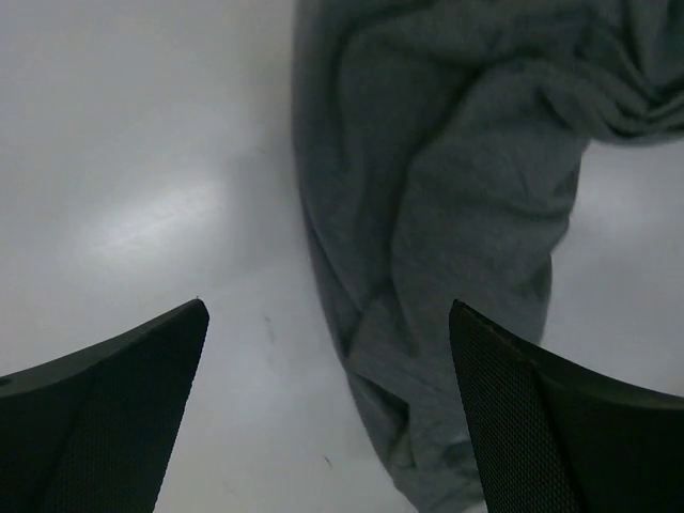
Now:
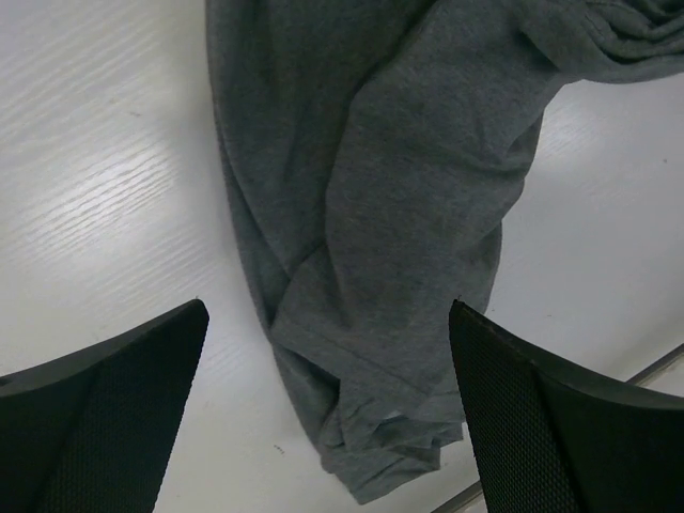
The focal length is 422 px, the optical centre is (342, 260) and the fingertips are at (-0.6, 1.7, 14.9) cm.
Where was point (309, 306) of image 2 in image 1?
[380, 338]
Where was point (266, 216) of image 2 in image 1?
[341, 263]
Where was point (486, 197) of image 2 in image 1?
[534, 236]
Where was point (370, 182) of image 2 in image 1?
[428, 230]
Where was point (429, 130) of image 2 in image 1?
[478, 184]
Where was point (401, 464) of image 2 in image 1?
[468, 487]
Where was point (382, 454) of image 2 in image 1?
[450, 477]
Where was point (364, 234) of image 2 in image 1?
[426, 275]
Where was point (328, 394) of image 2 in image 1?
[398, 419]
